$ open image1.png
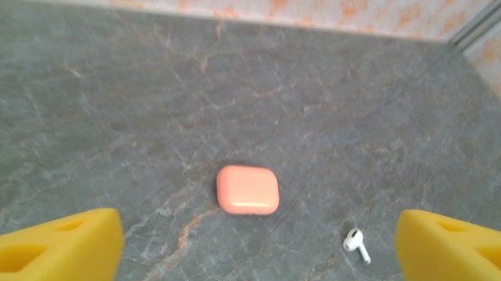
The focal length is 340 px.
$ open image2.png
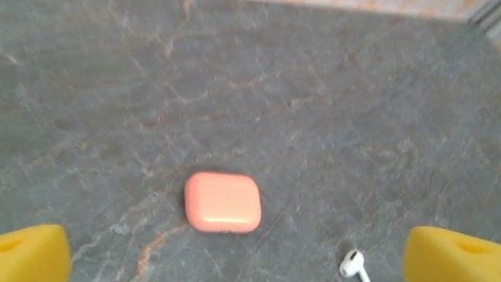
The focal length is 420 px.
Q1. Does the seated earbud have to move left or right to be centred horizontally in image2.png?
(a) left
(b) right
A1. a

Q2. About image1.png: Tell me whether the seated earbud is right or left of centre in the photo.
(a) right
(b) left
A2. a

